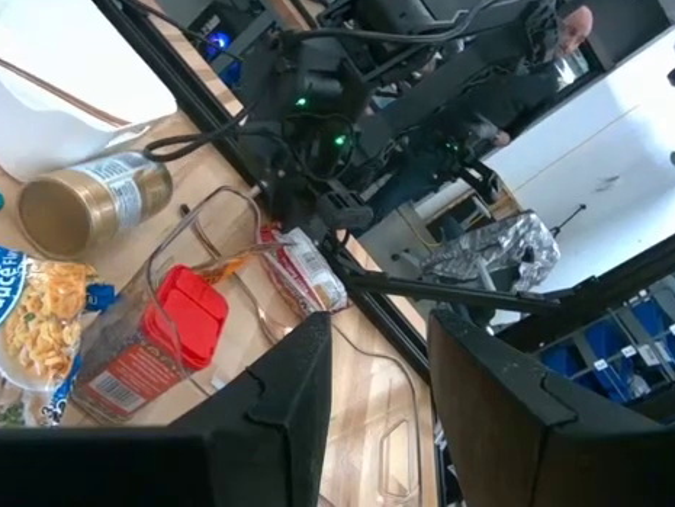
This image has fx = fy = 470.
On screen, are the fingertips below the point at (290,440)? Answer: no
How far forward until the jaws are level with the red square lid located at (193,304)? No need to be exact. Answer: 17 centimeters
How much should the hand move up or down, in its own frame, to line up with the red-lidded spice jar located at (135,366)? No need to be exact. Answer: 10 centimeters down
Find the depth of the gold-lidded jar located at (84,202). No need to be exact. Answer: 31 centimeters
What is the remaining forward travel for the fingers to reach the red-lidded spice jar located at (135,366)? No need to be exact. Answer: 13 centimeters
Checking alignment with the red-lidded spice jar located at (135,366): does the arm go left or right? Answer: left
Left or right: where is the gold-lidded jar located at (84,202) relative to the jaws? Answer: left
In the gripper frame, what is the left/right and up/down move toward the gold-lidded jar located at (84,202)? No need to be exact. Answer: 18 centimeters left, then 2 centimeters down
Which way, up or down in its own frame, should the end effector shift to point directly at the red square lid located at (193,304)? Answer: down
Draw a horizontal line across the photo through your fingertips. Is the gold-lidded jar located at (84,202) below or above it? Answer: above
